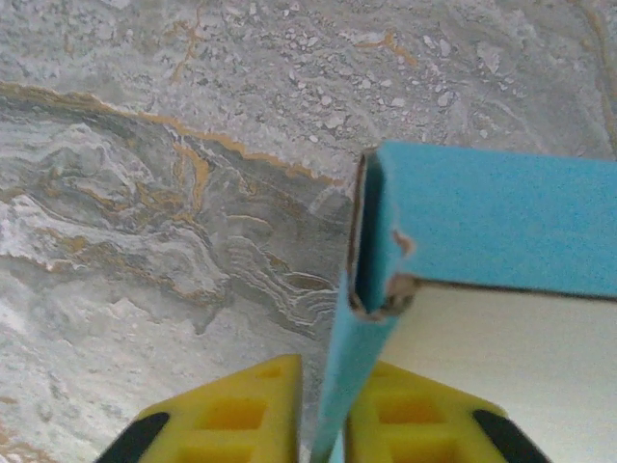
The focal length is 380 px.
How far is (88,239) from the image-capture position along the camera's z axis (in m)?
0.129

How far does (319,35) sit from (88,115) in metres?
0.082

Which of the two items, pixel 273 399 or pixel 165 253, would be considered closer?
pixel 273 399

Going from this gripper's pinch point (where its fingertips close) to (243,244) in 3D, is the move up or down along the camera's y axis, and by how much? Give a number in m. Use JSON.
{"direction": "up", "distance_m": 0.031}

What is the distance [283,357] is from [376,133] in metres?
0.081

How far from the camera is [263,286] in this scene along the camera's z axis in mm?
132

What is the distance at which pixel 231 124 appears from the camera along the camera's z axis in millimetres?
127

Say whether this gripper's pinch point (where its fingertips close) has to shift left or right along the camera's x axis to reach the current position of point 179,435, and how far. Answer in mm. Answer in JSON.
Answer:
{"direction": "left", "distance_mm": 22}

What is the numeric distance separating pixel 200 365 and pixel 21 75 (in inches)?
4.49

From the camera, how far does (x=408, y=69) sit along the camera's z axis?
12.7cm

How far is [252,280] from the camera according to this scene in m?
0.132

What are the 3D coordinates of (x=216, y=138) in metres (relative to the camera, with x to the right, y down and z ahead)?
(-0.033, -0.032, 0.127)

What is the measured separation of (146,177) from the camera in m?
0.128

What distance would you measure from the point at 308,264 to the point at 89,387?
90 millimetres

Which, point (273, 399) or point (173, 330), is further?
point (173, 330)

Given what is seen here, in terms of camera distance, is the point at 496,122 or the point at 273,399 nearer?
the point at 273,399

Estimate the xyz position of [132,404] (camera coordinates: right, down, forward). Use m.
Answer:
(-0.065, 0.062, 0.135)

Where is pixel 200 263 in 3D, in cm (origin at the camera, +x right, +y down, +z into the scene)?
(-3.9, 1.1, 13.1)

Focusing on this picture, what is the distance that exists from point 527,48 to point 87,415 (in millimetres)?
201

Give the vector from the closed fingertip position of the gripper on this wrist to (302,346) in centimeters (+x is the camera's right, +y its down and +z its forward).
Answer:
(-0.5, 0.6, 4.2)

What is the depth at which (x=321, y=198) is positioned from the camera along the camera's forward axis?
5.13 inches

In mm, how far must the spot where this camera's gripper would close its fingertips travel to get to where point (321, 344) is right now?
42

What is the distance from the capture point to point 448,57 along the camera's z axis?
12.7 centimetres

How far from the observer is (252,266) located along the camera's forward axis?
5.18 inches
